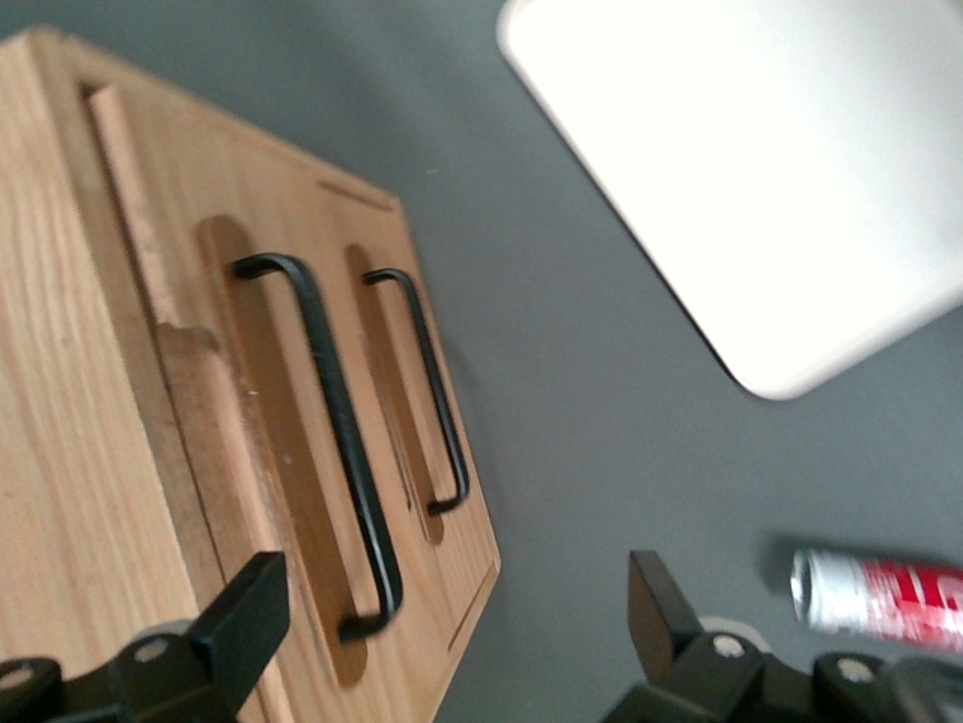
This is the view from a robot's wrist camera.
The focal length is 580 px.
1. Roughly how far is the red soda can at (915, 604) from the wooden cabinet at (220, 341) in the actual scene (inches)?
19.4
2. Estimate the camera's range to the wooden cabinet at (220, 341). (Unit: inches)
8.7
